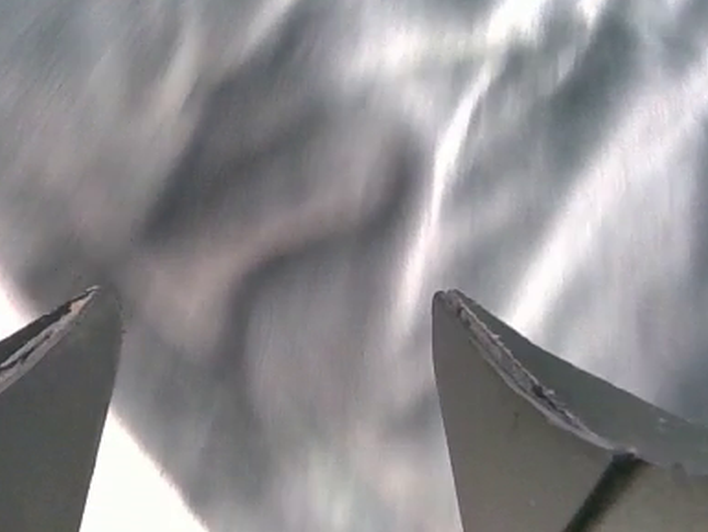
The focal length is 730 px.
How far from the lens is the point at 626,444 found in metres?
0.076

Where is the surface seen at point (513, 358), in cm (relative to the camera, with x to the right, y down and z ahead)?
(2.3, 1.3, 10.6)

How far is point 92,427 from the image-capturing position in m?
0.131

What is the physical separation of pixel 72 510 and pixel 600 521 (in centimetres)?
8.8

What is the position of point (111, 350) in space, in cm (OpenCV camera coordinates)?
(-4.9, 1.7, 14.3)

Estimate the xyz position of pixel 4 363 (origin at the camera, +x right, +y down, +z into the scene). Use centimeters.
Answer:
(-4.9, 1.4, 9.8)

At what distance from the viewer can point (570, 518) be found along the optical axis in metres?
0.077

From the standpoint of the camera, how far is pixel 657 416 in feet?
0.286

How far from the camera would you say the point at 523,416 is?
0.303 feet

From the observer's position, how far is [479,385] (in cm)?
11.4

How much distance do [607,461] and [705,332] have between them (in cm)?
20.7

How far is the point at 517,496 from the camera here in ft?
0.316

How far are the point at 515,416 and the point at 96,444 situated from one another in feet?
0.260

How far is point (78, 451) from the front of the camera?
122mm

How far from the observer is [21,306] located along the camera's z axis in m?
0.168
